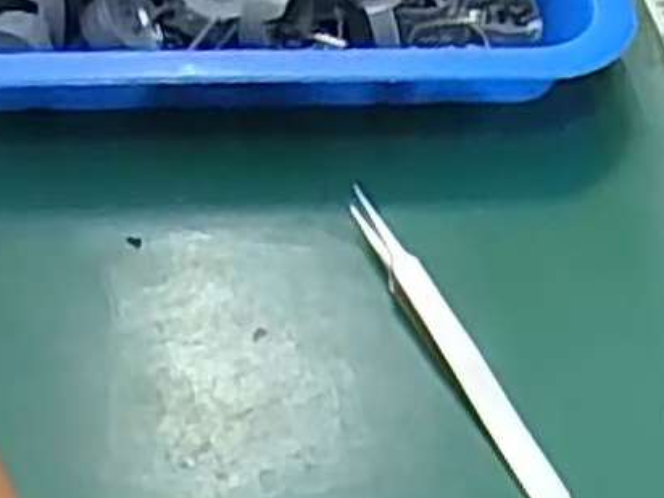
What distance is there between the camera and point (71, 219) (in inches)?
14.61

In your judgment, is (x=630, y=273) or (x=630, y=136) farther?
(x=630, y=136)

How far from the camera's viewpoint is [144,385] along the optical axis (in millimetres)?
323

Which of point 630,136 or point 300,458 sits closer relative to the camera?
point 300,458

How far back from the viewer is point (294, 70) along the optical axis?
0.372 meters

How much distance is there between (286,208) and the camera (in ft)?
1.236

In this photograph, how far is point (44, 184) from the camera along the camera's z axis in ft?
1.257

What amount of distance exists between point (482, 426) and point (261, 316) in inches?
2.72

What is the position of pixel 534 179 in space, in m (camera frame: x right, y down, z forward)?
(0.063, -0.022, 0.389)

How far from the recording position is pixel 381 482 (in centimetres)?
30.6

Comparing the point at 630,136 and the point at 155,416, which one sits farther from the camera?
the point at 630,136

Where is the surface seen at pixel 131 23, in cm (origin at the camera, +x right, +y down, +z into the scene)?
(-6.6, -7.4, 40.9)

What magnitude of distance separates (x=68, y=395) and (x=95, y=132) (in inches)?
4.38

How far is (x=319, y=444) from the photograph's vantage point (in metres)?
0.315

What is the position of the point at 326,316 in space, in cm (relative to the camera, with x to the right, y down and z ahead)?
(-0.2, 1.9, 34.4)

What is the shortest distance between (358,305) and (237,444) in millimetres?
58

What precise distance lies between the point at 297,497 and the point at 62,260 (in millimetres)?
105

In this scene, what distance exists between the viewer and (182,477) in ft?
1.002

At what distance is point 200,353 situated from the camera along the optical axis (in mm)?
334

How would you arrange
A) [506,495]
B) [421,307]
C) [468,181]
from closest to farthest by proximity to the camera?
[506,495], [421,307], [468,181]

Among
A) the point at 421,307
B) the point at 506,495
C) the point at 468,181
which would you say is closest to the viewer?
the point at 506,495

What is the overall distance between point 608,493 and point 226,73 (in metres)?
0.164

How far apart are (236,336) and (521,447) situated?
8.3 cm
